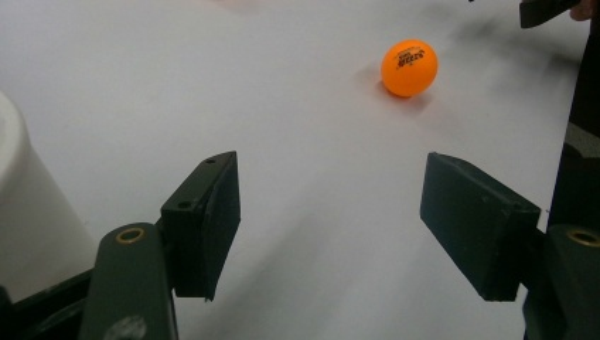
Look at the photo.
- For the orange ball seen at (409, 64), is its width over 4 inches? Return a boolean.
- false
- Range to the orange ball seen at (409, 64)? No need to be exact.
- 8 inches
